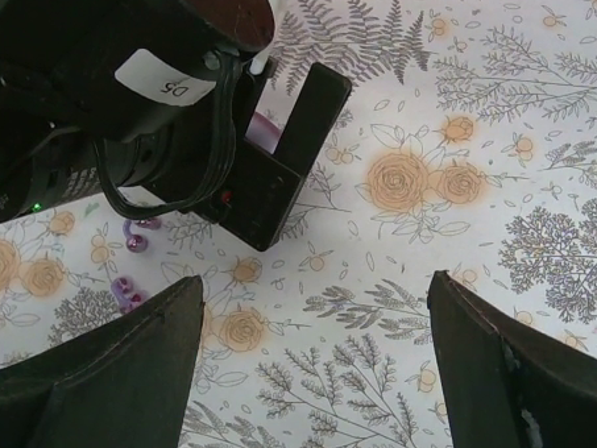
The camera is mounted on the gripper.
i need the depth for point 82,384 77 mm
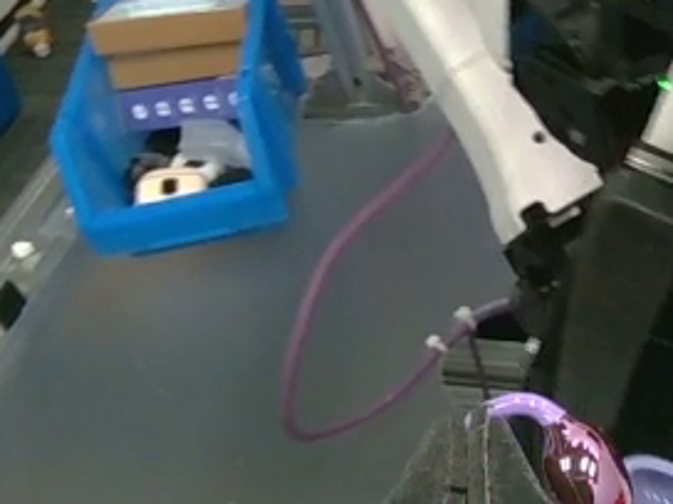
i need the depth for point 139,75 815 mm
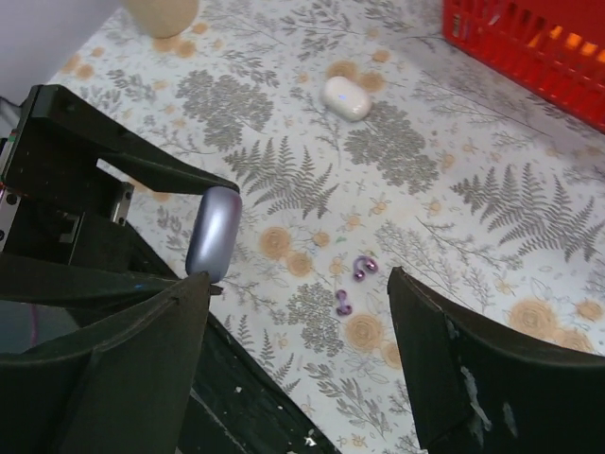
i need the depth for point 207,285 147 mm
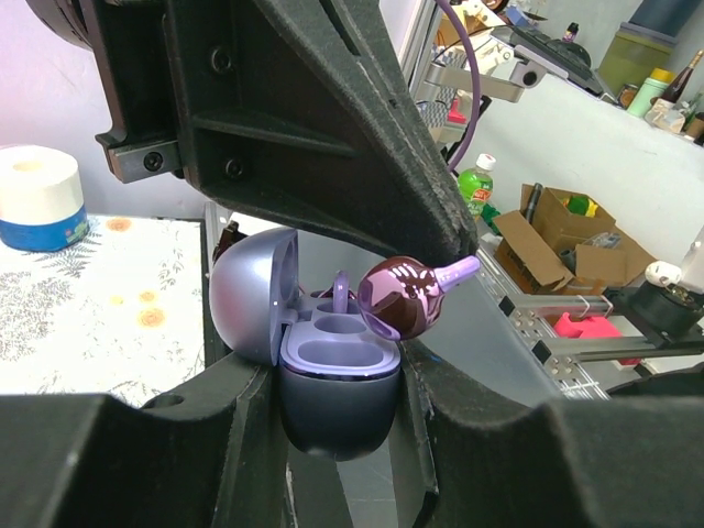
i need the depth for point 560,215 1997 mm
